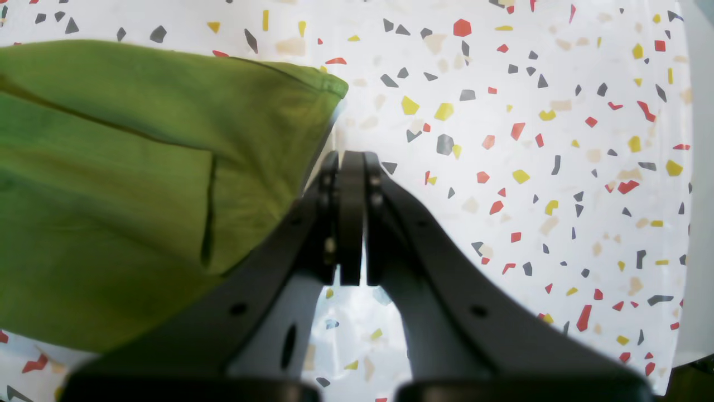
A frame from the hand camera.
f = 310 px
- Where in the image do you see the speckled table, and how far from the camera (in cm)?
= 529,139, 22 centimeters
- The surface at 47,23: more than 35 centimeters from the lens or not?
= no
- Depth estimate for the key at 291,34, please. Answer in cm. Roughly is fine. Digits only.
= not in frame
